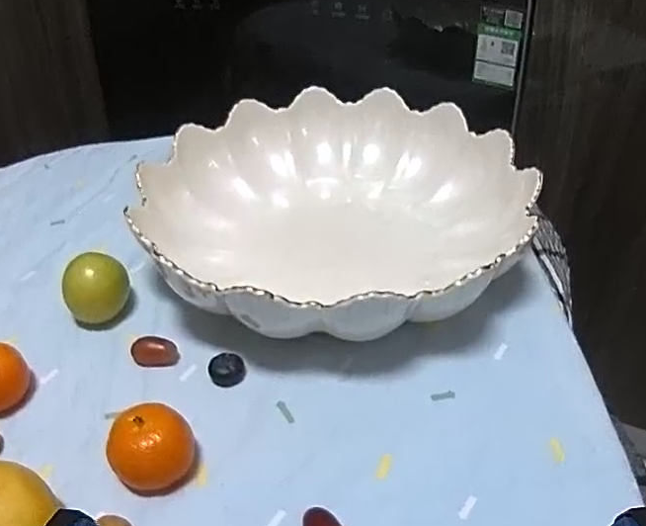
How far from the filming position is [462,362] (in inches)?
14.25

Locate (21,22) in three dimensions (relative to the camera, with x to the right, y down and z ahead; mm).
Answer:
(-417, -343, 725)

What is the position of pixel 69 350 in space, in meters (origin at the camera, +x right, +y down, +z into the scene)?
(-0.173, 0.056, 0.387)

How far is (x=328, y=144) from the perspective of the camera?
1.721ft

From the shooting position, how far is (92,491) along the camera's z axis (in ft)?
0.980

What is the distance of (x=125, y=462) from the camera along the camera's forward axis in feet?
0.937

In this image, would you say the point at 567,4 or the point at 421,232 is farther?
the point at 567,4

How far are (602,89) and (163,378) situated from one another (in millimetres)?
488

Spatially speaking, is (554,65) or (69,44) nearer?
(554,65)

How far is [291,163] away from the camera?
0.519m

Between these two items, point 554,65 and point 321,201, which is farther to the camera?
point 554,65

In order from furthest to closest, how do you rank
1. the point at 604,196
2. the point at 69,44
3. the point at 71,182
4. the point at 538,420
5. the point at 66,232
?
the point at 69,44
the point at 604,196
the point at 71,182
the point at 66,232
the point at 538,420

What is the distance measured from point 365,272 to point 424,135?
0.150 m

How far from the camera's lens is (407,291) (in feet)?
1.352

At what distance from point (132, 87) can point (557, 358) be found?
2.303 feet

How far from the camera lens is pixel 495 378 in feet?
1.144

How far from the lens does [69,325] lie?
40.5 cm

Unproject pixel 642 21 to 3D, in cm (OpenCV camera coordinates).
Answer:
(29.7, -23.9, 49.1)

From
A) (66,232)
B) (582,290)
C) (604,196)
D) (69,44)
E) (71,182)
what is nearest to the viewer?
(66,232)

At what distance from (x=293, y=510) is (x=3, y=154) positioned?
70.8cm

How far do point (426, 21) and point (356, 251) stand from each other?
297 millimetres

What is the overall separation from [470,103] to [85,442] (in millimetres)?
506

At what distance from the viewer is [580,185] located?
62.1 centimetres
